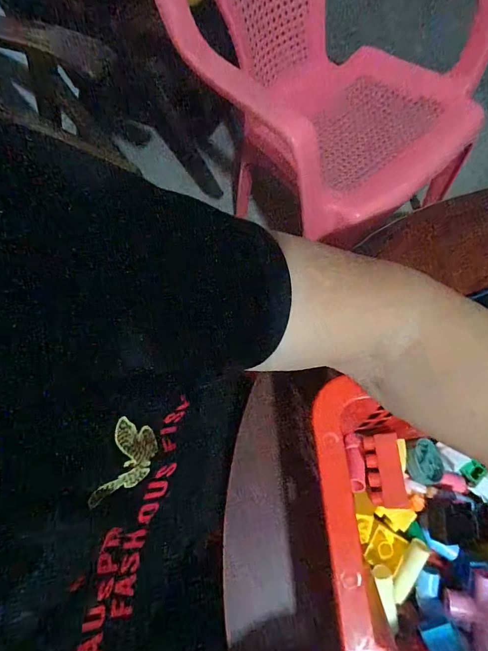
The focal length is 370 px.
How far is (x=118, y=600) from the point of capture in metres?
0.256

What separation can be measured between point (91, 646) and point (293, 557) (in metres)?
0.185

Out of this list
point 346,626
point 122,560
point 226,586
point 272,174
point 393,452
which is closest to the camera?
point 346,626

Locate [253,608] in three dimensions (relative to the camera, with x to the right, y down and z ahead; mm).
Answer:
(10, 255, 344)

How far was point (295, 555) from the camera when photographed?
0.352 meters

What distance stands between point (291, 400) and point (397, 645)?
211 millimetres

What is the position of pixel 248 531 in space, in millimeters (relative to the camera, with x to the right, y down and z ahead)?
(6, 199, 366)

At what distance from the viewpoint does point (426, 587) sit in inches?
12.49

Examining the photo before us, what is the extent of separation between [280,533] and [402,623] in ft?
0.386

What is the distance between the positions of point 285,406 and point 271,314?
20.3 cm

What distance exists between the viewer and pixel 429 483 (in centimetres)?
32.9

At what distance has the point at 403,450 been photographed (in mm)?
321

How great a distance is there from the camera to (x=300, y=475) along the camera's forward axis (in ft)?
1.224

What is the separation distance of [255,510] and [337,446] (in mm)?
182

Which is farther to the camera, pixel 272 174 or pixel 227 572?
pixel 272 174

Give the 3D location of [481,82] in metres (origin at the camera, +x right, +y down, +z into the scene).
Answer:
(0.487, -0.496, 0.710)

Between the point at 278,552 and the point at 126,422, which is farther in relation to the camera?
the point at 278,552

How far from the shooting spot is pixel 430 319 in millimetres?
185

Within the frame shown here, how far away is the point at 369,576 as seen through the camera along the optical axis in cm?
32.0

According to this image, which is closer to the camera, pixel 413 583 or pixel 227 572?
pixel 413 583

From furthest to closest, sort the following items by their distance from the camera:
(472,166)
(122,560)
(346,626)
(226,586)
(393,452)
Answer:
(472,166)
(226,586)
(393,452)
(122,560)
(346,626)

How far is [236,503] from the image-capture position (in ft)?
1.232

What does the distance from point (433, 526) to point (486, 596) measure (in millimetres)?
55
